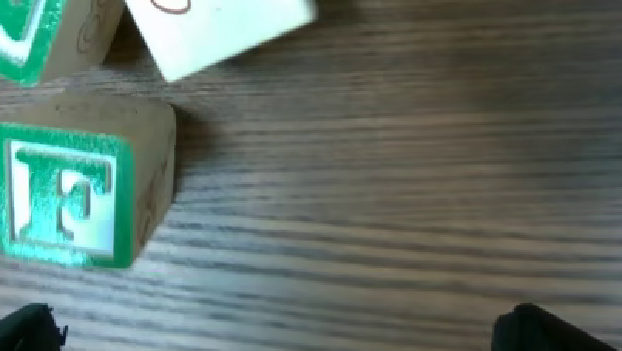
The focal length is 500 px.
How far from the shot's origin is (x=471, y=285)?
0.450 ft

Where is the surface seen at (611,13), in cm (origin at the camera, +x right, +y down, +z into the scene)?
(6.6, -3.6, 11.1)

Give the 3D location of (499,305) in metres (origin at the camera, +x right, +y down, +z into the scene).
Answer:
(0.051, 0.035, 0.139)

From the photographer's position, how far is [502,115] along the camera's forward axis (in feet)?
0.393

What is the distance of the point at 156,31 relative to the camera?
0.086 m

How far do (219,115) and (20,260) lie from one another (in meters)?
0.074

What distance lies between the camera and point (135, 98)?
4.71 inches

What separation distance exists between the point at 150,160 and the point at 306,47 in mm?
44

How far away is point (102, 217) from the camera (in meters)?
0.098

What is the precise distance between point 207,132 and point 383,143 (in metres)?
0.043

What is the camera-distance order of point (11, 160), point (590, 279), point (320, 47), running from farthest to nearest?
1. point (590, 279)
2. point (320, 47)
3. point (11, 160)

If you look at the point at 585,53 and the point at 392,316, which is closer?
the point at 585,53

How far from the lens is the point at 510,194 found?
0.127m

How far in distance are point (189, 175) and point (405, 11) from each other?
2.60 inches

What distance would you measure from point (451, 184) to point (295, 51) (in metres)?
0.051

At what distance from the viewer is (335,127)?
0.122 m

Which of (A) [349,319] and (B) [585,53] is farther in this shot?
(A) [349,319]

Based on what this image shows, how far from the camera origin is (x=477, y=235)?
5.18 inches

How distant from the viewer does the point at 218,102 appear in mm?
121

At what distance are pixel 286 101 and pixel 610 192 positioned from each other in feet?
0.271

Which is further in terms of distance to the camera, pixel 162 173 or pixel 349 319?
pixel 349 319

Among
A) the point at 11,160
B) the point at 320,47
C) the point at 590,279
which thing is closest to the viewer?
the point at 11,160

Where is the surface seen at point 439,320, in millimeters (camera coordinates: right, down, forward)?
(35, 40, 142)
